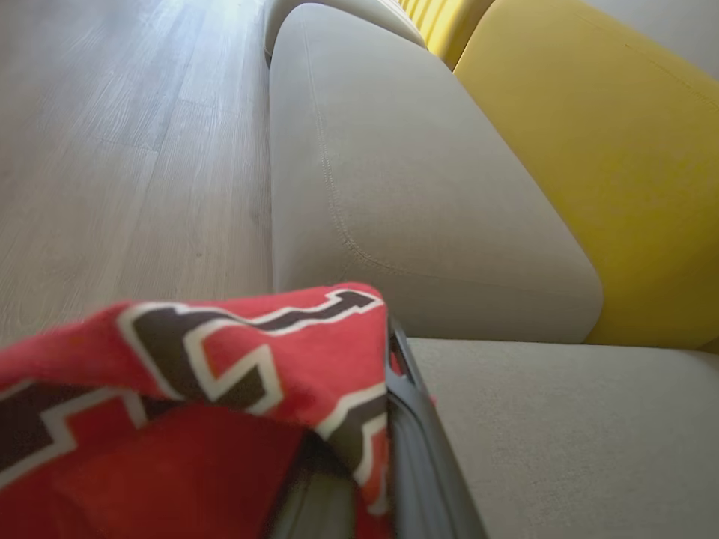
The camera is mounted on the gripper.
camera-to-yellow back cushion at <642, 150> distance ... 24.8 in
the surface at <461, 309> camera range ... 22.1 in
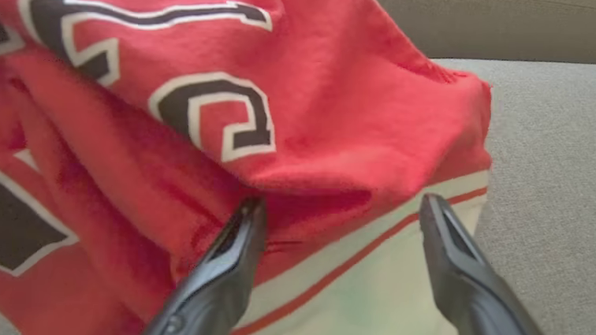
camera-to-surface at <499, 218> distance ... 10.2 in
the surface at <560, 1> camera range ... 18.1 in
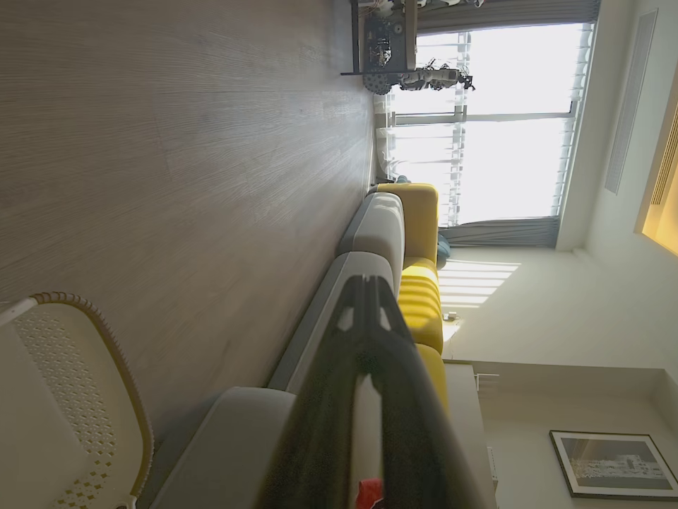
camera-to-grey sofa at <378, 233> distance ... 78.3 in
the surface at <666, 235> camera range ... 104.4 in
